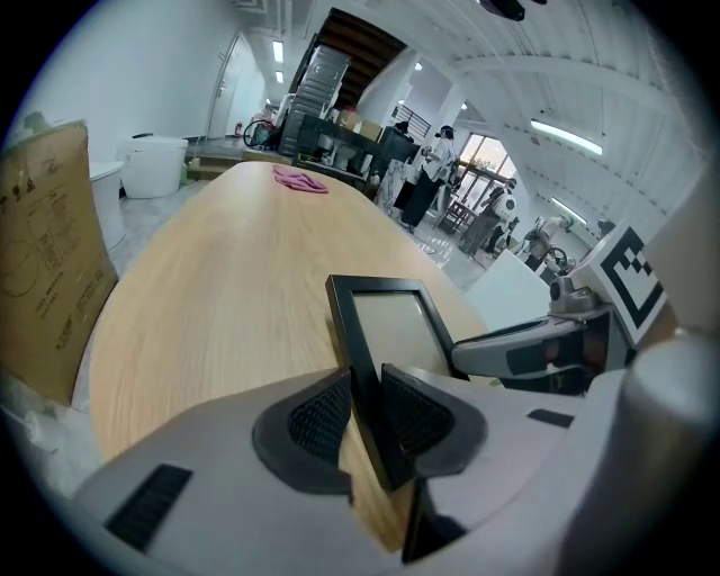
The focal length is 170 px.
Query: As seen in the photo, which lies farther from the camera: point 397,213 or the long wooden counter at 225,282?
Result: That's point 397,213.
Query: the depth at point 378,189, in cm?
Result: I'd estimate 252.5 centimetres.
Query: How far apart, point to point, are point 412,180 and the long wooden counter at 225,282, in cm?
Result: Roughly 265.9 centimetres.
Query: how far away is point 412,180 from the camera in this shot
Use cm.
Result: Approximately 215.5 centimetres.
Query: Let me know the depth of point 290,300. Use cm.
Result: Around 15.1 centimetres.
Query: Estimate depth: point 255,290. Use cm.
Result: Estimated at 14.1 centimetres.
